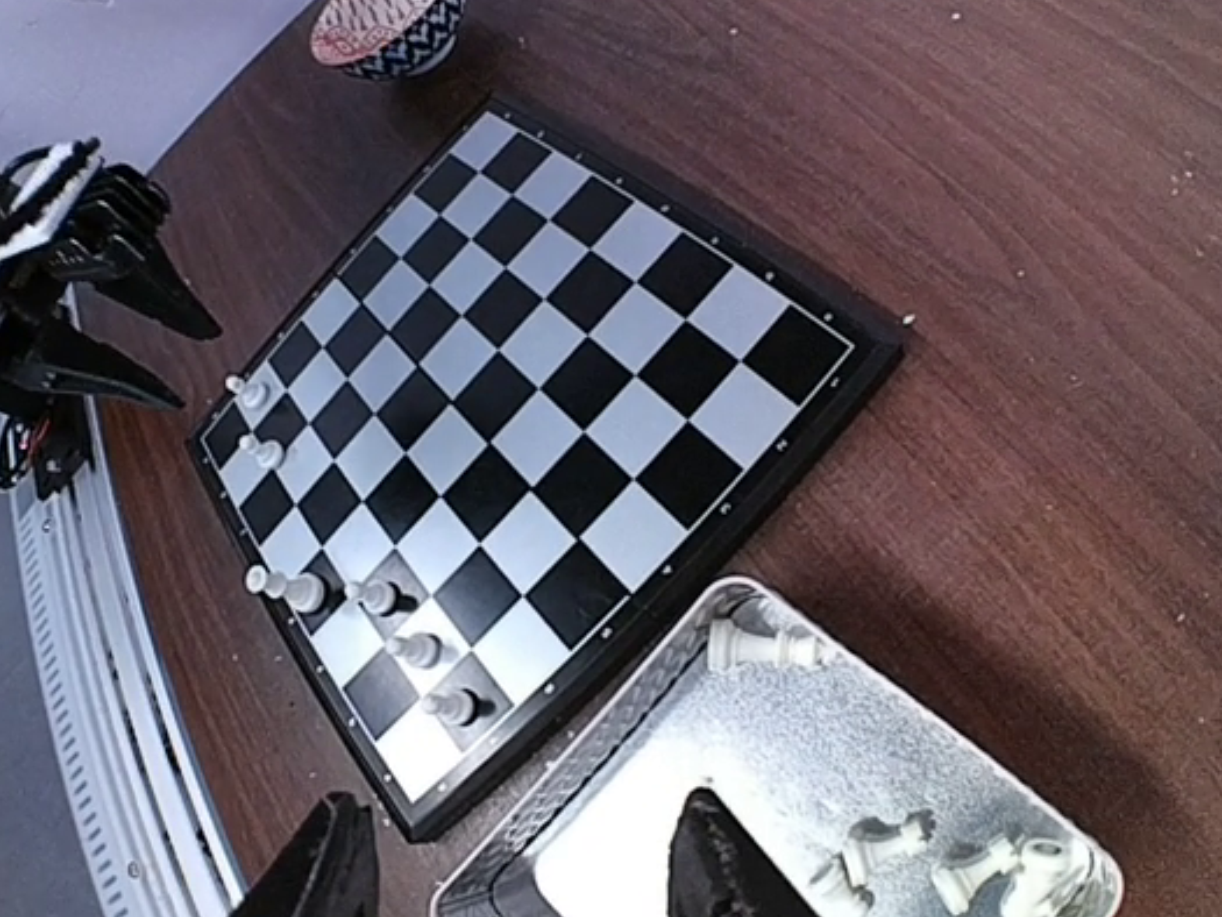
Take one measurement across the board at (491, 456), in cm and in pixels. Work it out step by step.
Real span ≈ 28.1 cm
Opposite edges: (303, 668), (712, 209)
Apparent span = √((712 - 303)² + (668 - 209)²) = 615 px
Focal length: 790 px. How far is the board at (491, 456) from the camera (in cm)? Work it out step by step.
Distance = focal length × real span / apparent span = 790 × 28.1 / 615 = 36.1 cm
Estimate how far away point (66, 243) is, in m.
0.224
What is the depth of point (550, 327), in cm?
35.3
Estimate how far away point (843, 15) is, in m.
0.356
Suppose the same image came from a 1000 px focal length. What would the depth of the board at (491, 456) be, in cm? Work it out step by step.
Distance = focal length × real span / apparent span = 1000 × 28.1 / 615 = 45.7 cm
